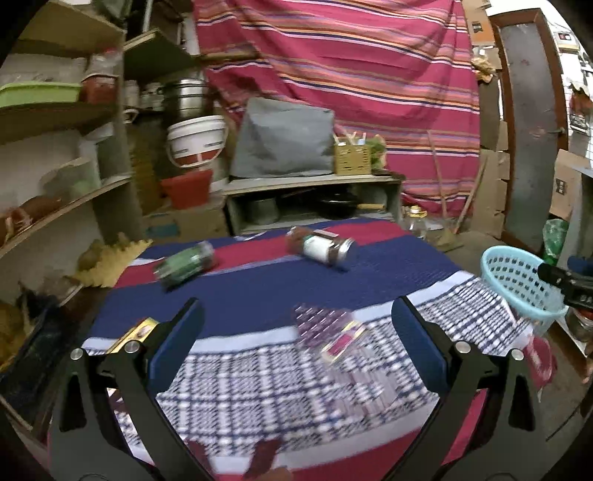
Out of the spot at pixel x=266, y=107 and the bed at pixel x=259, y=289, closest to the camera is the bed at pixel x=259, y=289.
